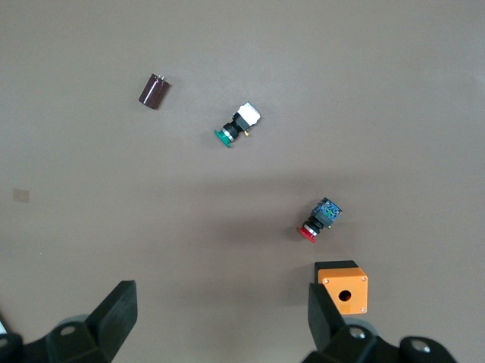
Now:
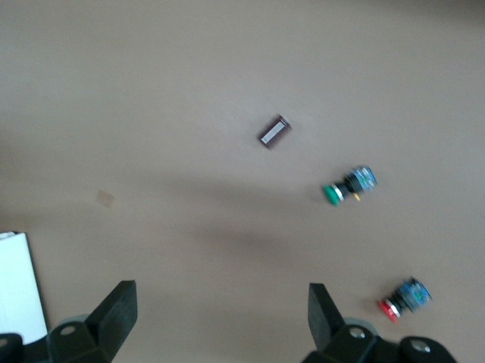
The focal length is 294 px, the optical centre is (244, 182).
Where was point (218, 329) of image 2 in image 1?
[162, 290]
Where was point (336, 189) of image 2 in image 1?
[225, 132]
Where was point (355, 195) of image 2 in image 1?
[244, 132]
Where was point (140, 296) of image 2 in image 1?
[82, 277]
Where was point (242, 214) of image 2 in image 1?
[151, 177]
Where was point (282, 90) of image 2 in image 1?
[152, 49]
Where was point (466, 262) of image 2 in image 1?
[371, 171]
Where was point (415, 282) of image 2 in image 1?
[326, 200]
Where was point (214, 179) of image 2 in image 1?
[115, 151]
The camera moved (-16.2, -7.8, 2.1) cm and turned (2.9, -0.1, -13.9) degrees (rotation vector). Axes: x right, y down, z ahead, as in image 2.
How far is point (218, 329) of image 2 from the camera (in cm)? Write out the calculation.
Match in image 1: (162, 290)
Lens distortion: small
Without the rotation = (162, 290) rotated by (-2.9, 0.1, 13.9) degrees = (135, 284)
Disparity in x = 135 - 218 = -83 px
Pixels from centre = 135 - 244 = -109 px
Depth = (focal length × move right - pixels from centre × move ahead) / disparity = (294 × (-16.2) - (-109) × 2.1) / (-83) = (-4762.8 - (-228.9)) / (-83) = -4533.9 / (-83) = 54.6 cm
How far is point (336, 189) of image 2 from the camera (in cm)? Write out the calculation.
Match in image 1: (225, 132)
Lens distortion: small
Without the rotation = (225, 132) rotated by (-2.9, 0.1, 13.9) degrees = (236, 144)
Disparity in x = 236 - 336 = -100 px
Pixels from centre = 236 - 244 = -8 px
Depth = (focal length × move right - pixels from centre × move ahead) / disparity = (294 × (-16.2) - (-8) × 2.1) / (-100) = (-4762.8 - (-16.8)) / (-100) = -4746 / (-100) = 47.5 cm
